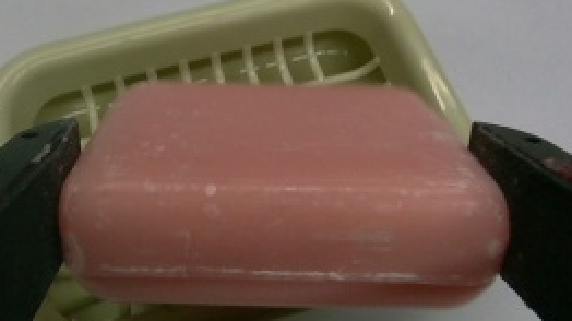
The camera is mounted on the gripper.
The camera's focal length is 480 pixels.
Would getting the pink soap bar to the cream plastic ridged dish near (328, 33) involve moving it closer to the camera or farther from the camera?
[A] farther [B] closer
[A] farther
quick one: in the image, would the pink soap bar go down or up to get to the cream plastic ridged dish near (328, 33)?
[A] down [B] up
[B] up
